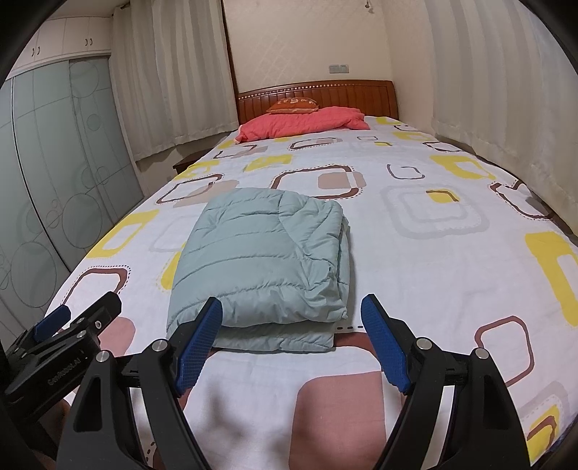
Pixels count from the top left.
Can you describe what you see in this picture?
Two black grippers are open over a bed with a patterned sheet, where a folded grey-green cloth item lies in the middle and a red cloth item and an orange cushion sit by the headboard, with curtains and a grey wardrobe around the bed.
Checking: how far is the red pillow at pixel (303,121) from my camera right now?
126.7 centimetres
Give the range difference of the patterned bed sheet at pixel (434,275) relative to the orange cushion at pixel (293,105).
-103.3 centimetres
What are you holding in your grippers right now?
Nothing
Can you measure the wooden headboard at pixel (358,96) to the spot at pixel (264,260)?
182.5 centimetres
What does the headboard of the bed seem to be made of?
Wood
